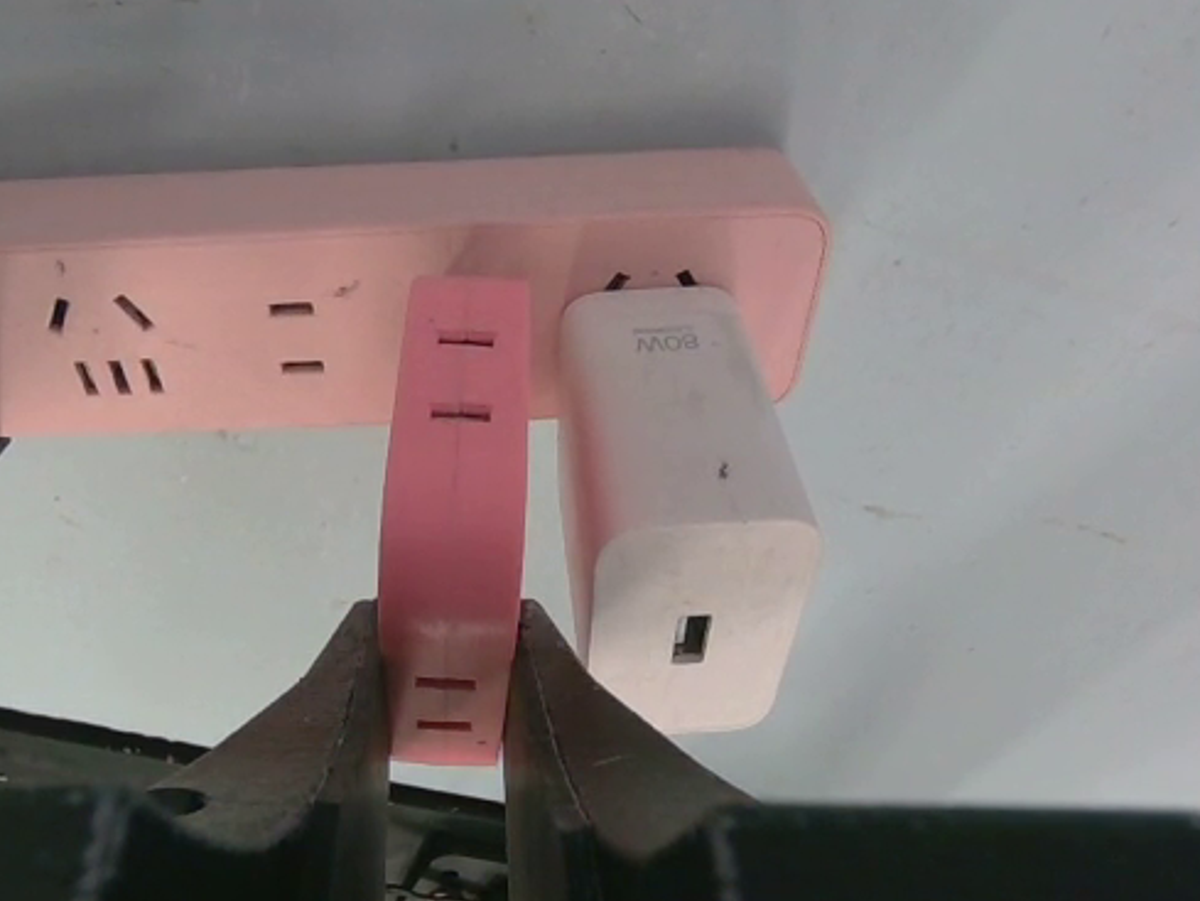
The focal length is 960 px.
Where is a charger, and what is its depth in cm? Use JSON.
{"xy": [688, 526], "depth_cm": 13.4}
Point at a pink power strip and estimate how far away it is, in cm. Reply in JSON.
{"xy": [455, 502], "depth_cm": 11.8}
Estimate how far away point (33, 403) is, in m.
0.187
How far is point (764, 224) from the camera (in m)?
0.161
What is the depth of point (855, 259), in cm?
19.3
